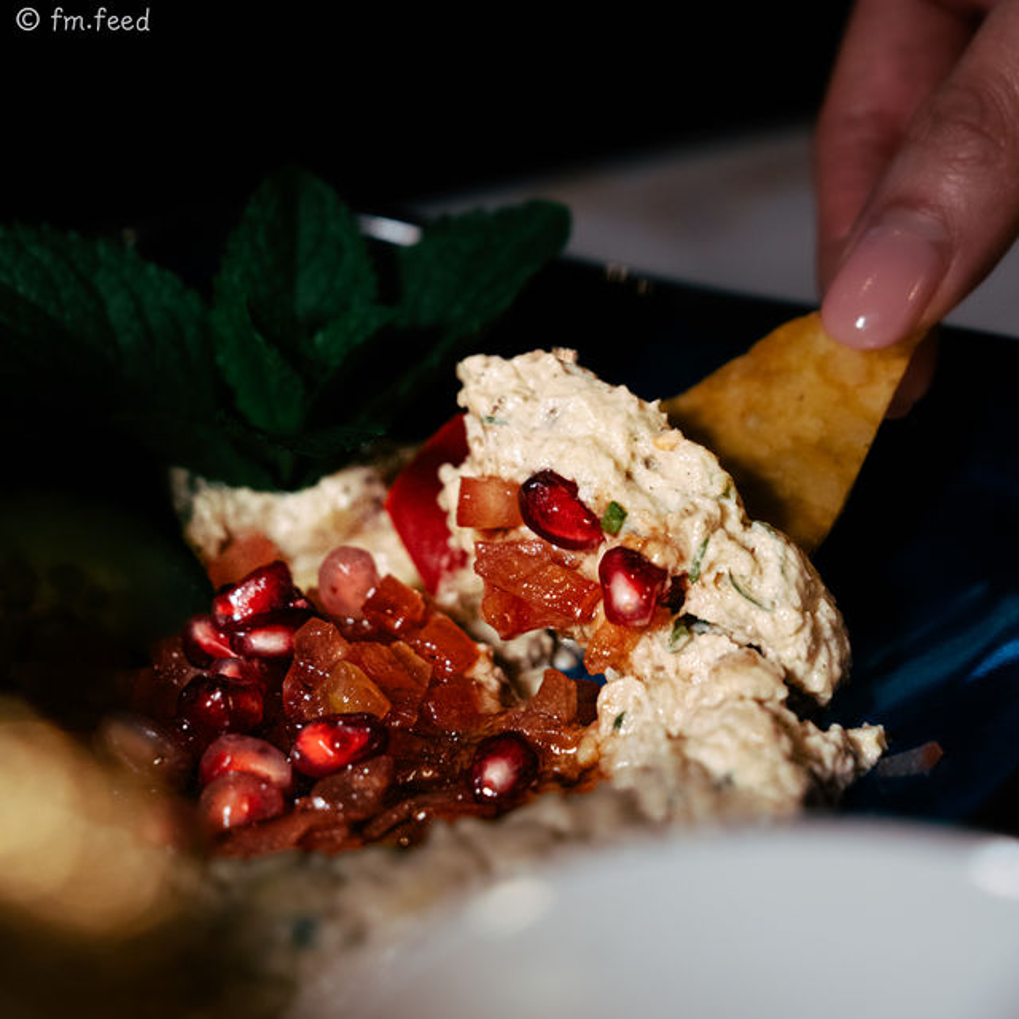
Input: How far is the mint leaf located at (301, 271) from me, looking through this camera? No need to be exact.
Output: 212 mm.
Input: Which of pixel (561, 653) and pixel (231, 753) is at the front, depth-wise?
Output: Pixel (231, 753).
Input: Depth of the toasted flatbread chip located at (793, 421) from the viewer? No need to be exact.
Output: 192 mm.
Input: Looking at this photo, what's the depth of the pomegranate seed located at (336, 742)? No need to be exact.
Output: 169 mm.
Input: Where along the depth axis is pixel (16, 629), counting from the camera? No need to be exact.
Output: 191 mm.
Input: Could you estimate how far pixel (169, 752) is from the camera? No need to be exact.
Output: 173 mm.
